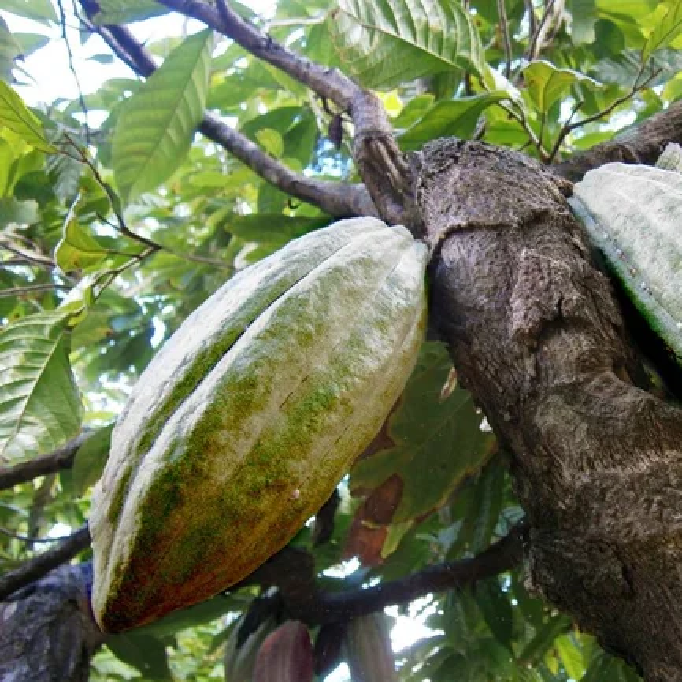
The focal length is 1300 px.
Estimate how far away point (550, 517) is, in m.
0.559
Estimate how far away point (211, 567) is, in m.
0.531
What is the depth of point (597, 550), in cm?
53.1
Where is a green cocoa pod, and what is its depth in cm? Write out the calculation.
Position in the image: (254, 418)
Edges: (96, 616), (402, 229)
Apparent span = √((402 − 96)² + (616 − 229)²) = 493 px
Real span ≈ 20.9 cm
Depth = focal length × real span / apparent span = 1300 × 20.9 / 493 = 55.1 cm
